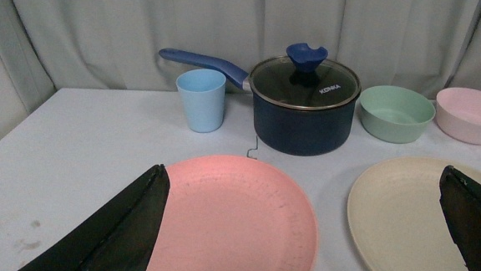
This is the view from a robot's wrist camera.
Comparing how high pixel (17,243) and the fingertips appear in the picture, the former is lower.
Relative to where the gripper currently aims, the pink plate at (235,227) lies 5 centimetres to the left and 25 centimetres down.
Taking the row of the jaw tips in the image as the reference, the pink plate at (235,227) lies below it.
